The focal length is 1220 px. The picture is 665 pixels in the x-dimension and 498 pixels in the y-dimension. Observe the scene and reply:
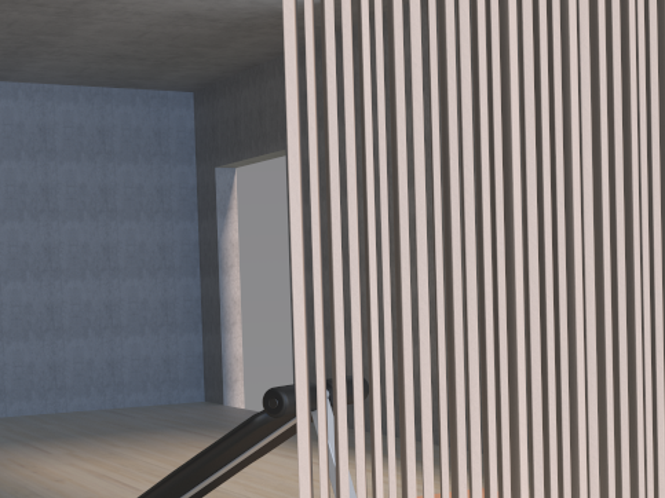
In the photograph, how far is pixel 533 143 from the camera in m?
1.95

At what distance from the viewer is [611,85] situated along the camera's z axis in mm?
2048

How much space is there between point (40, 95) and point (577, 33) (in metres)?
8.96

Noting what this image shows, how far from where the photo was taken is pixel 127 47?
29.6 feet

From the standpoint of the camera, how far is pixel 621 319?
6.64 feet

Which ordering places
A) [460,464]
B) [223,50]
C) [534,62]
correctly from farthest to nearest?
[223,50] → [534,62] → [460,464]

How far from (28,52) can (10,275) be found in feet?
6.74

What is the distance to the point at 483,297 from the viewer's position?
1910 millimetres

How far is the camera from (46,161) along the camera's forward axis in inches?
413

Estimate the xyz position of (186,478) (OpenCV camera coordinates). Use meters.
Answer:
(-0.41, 0.65, 3.44)

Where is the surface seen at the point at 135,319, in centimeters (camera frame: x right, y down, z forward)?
(-171, 63, 1076)

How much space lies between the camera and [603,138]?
202 centimetres

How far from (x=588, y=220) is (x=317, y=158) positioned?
498 mm

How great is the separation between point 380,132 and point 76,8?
6.32 m

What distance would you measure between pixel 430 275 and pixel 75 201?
4152 mm

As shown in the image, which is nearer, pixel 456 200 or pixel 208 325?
pixel 456 200

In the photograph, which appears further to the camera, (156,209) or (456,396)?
(156,209)

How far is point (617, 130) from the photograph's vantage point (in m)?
2.03

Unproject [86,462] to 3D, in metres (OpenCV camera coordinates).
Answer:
(-1.46, 1.28, 7.28)

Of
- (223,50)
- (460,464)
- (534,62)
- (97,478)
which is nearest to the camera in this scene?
(460,464)

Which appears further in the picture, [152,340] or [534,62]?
[152,340]

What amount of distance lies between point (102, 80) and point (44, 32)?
1940 mm

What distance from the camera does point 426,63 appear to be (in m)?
7.57
